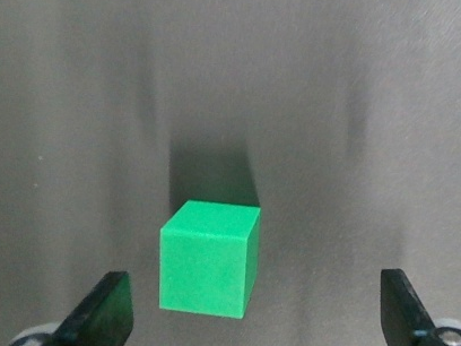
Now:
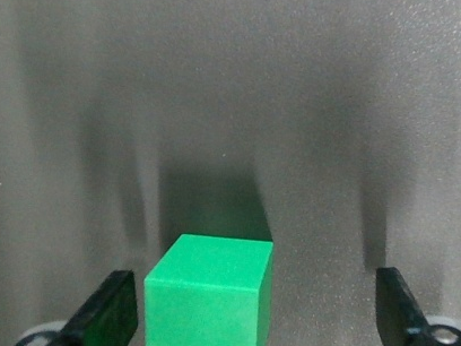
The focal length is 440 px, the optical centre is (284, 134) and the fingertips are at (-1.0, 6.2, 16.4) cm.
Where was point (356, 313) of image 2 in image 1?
[326, 267]
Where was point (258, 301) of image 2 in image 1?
[246, 249]
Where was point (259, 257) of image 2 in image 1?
[249, 218]
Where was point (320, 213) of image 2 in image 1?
[298, 185]
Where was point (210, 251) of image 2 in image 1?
[210, 213]
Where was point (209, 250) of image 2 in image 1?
[209, 212]
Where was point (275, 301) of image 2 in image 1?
[261, 255]
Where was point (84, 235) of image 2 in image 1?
[106, 204]
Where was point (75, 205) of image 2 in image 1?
[100, 178]
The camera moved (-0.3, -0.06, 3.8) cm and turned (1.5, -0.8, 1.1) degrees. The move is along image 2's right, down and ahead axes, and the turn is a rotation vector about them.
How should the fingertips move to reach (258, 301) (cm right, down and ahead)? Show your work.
Same point in image 1: (246, 249)
Lens distortion: small
Corrected for the turn = (246, 249) rotated by (-1.5, 0.8, -1.1) degrees = (254, 262)
Disparity in y = 262 - 301 = -39 px
Pixels from centre = 262 - 134 = 128 px
Depth = (focal length · move down - pixels from centre · move ahead) / disparity = (440 · (-0.06) - 128 · 3.8) / (-39) = (-26.4 - 486.4) / (-39) = -512.8 / (-39) = 13.1 cm
Right of the camera = (x - centre x) · depth / focal length = (258 - 284) · 13.1 / 440 = -0.8 cm
Down from the camera = (y - centre y) · depth / focal length = (301 - 134) · 13.1 / 440 = 5.0 cm
Offset = (right, down, depth) - fingertips = (-0.8, 5.0, 13.1) - (-1.0, 6.2, 16.4) = (0.2, -1.2, -3.3) cm
Between the fingers? maybe
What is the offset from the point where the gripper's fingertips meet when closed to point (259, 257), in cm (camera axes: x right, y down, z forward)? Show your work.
Same point in image 1: (249, 218)
Lens distortion: small
Corrected for the turn = (249, 218) rotated by (-1.5, 0.8, -1.1) degrees = (257, 231)
Disparity in y = 231 - 257 = -26 px
Pixels from centre = 231 - 134 = 97 px
Depth = (focal length · move down - pixels from centre · move ahead) / disparity = (440 · (-0.06) - 97 · 3.8) / (-26) = (-26.4 - 368.6) / (-26) = -395 / (-26) = 15.2 cm
Right of the camera = (x - centre x) · depth / focal length = (259 - 284) · 15.2 / 440 = -0.9 cm
Down from the camera = (y - centre y) · depth / focal length = (257 - 134) · 15.2 / 440 = 4.2 cm
Offset = (right, down, depth) - fingertips = (-0.9, 4.2, 15.2) - (-1.0, 6.2, 16.4) = (0.1, -2.0, -1.2) cm
Between the fingers? no
